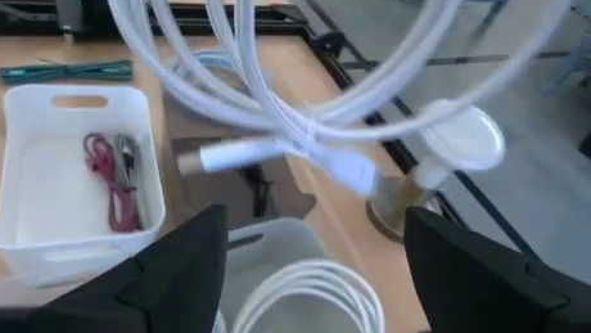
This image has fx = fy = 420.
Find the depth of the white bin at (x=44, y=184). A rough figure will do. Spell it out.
Forty-four centimetres.
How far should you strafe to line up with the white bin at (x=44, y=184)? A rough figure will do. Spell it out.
Left by twenty-six centimetres.
